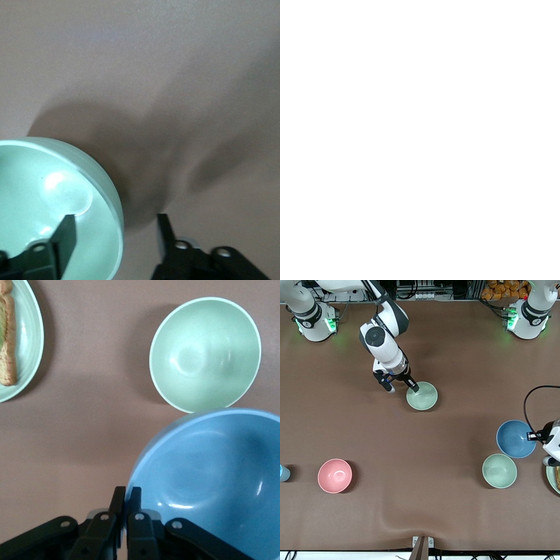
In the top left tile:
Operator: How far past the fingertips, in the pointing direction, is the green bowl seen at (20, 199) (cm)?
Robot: The remaining forward travel before the fingers are even with the green bowl seen at (20, 199) is 3 cm.
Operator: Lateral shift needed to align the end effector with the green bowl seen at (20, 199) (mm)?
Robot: Seen from the wrist camera, the green bowl seen at (20, 199) is offset from the fingertips by 83 mm to the left.
